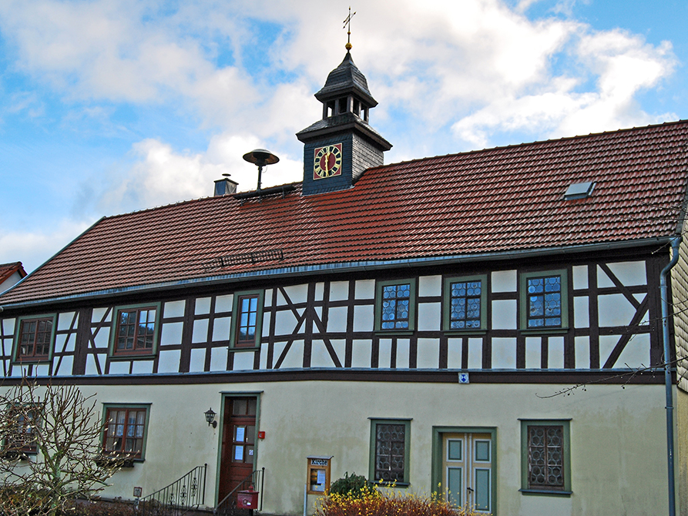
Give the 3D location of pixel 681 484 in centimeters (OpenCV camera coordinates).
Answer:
(579, 389, 1322)

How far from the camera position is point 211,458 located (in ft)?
59.5

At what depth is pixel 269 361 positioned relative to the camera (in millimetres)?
17895

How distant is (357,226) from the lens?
18.6m

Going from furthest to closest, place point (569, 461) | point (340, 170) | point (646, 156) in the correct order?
point (340, 170)
point (646, 156)
point (569, 461)

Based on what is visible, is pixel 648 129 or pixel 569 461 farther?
pixel 648 129

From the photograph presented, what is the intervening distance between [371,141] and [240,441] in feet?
31.6

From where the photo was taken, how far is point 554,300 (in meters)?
14.8

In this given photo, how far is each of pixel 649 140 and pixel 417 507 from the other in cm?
1023

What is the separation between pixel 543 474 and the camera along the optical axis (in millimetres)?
14186

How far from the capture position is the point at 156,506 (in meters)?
16.8

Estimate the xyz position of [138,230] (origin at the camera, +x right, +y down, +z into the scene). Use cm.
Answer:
(-648, -86, 2431)

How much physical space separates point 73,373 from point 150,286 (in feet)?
12.8

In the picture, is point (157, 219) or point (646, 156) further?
point (157, 219)

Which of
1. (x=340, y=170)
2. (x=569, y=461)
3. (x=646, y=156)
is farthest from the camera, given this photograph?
(x=340, y=170)

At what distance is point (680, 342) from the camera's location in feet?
46.6

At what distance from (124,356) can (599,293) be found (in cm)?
1245

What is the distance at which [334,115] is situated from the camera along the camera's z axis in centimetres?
2295

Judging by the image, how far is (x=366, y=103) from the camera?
23.5 metres

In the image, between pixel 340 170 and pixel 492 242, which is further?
pixel 340 170

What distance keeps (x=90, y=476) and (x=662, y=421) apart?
9.36 m

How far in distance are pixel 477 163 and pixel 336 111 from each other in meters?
5.66

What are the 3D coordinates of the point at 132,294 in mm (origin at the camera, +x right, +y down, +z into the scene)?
(-5699, 988, 20827)
